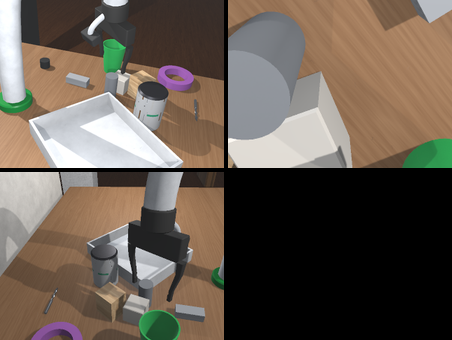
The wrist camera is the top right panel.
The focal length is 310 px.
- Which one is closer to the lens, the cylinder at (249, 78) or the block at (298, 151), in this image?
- The cylinder.
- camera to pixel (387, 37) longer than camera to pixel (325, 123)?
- Yes.
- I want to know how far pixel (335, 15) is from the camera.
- 175 mm.
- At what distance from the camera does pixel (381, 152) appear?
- 212 mm.
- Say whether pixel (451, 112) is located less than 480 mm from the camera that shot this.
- Yes.
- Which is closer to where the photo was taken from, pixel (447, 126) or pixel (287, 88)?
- Pixel (287, 88).
